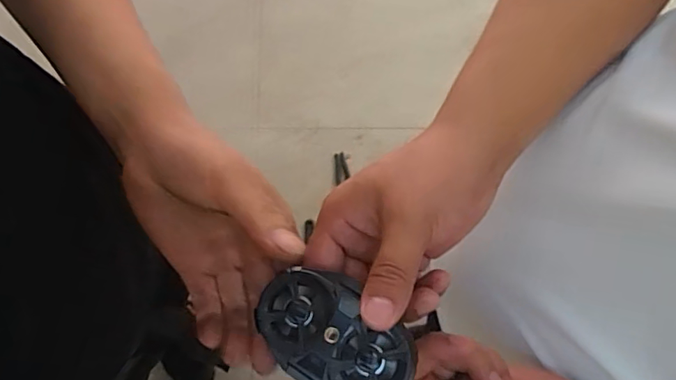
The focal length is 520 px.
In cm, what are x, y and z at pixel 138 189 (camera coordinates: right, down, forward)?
(-11.9, 0.0, 30.9)

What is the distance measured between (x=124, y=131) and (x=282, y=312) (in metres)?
0.142

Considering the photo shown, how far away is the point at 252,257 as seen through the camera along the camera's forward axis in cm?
32.0

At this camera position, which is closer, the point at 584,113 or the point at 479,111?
the point at 479,111

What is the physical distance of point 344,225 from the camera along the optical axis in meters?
0.291

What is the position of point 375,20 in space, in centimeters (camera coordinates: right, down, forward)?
(11.8, -52.8, 164.4)

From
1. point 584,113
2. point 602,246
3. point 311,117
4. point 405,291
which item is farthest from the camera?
point 311,117

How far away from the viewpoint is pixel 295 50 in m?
1.587

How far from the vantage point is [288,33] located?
160.9 cm

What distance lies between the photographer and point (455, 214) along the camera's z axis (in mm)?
273

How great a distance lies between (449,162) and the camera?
0.279 metres

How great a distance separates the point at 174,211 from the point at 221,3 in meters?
1.471

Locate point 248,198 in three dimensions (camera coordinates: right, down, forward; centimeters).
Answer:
(-4.6, 0.5, 26.4)

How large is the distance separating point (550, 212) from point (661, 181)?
0.226ft

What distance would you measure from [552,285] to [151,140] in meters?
0.256

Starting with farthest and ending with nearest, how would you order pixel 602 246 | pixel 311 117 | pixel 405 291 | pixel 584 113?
pixel 311 117, pixel 584 113, pixel 602 246, pixel 405 291

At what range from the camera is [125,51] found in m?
0.318

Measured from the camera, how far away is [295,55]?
1.582 m

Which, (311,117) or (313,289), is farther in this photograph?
(311,117)

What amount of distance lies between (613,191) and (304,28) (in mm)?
1439

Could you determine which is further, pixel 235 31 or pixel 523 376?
pixel 235 31

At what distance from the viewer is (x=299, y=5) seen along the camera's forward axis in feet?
5.386

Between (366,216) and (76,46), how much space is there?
0.213 meters
